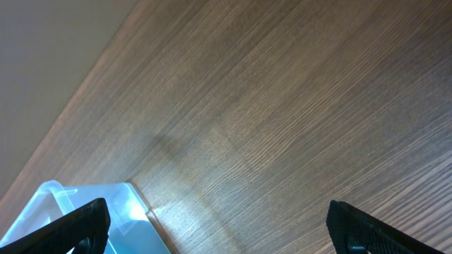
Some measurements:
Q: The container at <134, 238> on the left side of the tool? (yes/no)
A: yes
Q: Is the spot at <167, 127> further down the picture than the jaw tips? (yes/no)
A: No.
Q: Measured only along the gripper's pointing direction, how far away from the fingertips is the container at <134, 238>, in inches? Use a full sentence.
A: To be level with the container at <134, 238>, the gripper must still advance 6.6 in.
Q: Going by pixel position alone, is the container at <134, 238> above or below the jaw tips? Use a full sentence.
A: In the frame, the container at <134, 238> is below the jaw tips.
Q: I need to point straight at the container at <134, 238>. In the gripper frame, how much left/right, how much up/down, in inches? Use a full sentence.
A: To center the container at <134, 238> on the tool axis, the gripper moves 5.3 in left and 8.8 in down.
